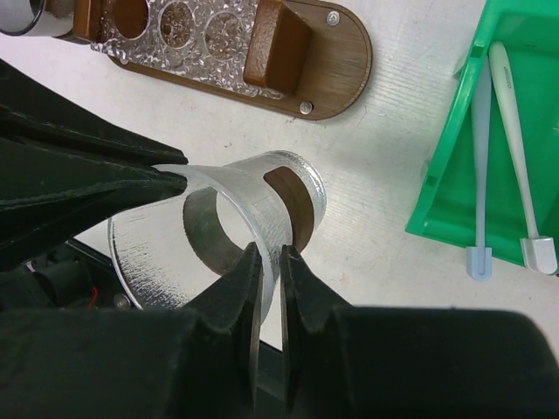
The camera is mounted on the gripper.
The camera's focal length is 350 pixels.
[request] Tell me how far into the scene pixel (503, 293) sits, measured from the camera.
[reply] 320 mm
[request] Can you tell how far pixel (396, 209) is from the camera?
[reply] 338 mm
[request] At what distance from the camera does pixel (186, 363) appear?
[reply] 36 mm
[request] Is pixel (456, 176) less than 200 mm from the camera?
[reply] No
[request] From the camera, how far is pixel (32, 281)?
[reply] 415 mm
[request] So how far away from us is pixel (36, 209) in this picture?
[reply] 106 mm
